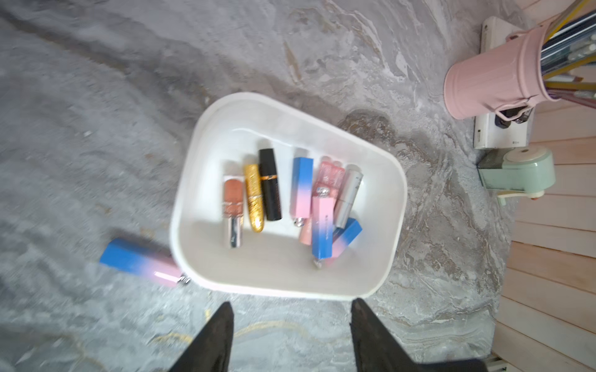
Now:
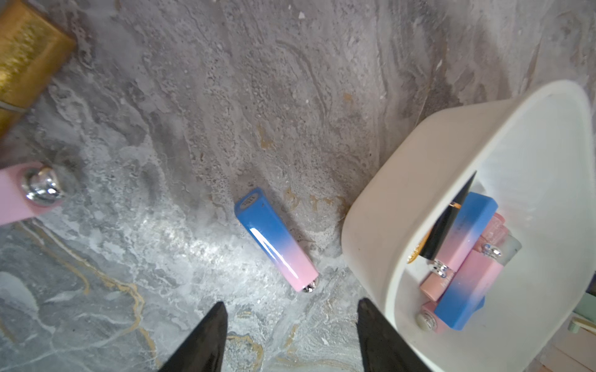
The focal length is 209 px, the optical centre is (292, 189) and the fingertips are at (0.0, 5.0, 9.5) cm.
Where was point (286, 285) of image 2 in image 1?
[178, 287]
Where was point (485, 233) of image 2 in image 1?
[322, 179]
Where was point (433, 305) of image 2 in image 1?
[310, 249]
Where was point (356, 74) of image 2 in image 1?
[146, 140]
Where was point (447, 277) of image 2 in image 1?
[308, 224]
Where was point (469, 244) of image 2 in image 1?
[307, 194]
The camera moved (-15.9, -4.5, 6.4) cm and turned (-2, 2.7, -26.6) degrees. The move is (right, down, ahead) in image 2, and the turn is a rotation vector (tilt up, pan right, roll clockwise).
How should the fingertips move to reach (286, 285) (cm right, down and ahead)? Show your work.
Same point in image 1: (178, 287)
Lens distortion: small
With the camera's turn undone = (178, 287) rotated by (2, -2.7, 26.6) degrees = (135, 217)
Parallax in x = 135 − 286 = -151 px
Pixels from centre = 135 − 292 = -157 px
Depth = (focal length × move right − pixels from centre × move ahead) / parallax = (209 × (-15.9) − (-157) × 6.4) / (-151) = (-3323.1 − (-1004.8)) / (-151) = -2318.3 / (-151) = 15.4 cm
Right of the camera ≈ -0.5 cm
Down from the camera ≈ 6.6 cm
Offset = (right, down, depth) − fingertips = (-0.5, 6.6, 15.4) − (0.0, 5.0, 9.5) = (-0.5, 1.6, 5.9) cm
Between the fingers? no
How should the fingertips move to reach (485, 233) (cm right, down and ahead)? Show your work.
Same point in image 1: (322, 179)
Lens distortion: small
With the camera's turn undone = (322, 179) rotated by (2, -2.7, 26.6) degrees = (315, 184)
Parallax in x = 315 − 485 = -170 px
Pixels from centre = 315 − 292 = 23 px
Depth = (focal length × move right − pixels from centre × move ahead) / parallax = (209 × (-15.9) − 23 × 6.4) / (-170) = (-3323.1 − 147.2) / (-170) = -3470.3 / (-170) = 20.4 cm
Right of the camera ≈ 18.9 cm
Down from the camera ≈ 4.0 cm
Offset = (right, down, depth) − fingertips = (18.9, 4.0, 20.4) − (0.0, 5.0, 9.5) = (18.9, -1.0, 10.9) cm
Between the fingers? no
